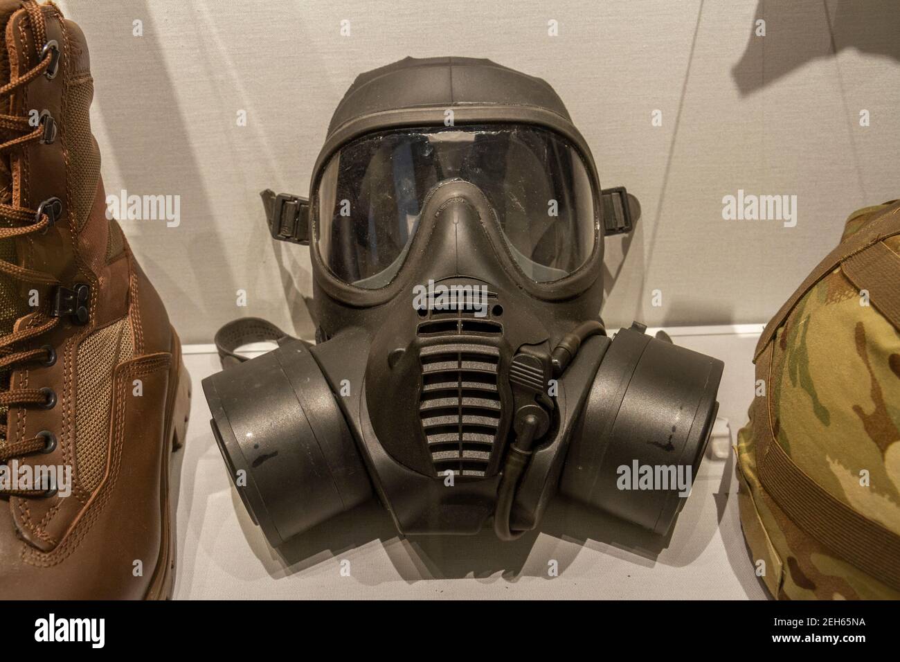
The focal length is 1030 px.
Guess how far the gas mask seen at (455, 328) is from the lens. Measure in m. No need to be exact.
About 0.50 m
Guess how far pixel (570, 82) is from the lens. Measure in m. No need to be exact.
About 0.62 m
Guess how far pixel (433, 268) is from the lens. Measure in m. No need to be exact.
About 0.53 m
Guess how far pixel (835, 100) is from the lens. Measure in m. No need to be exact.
About 0.62 m
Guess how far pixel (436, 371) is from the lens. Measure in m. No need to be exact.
About 0.49 m
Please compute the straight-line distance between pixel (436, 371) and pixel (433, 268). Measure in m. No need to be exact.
About 0.07 m
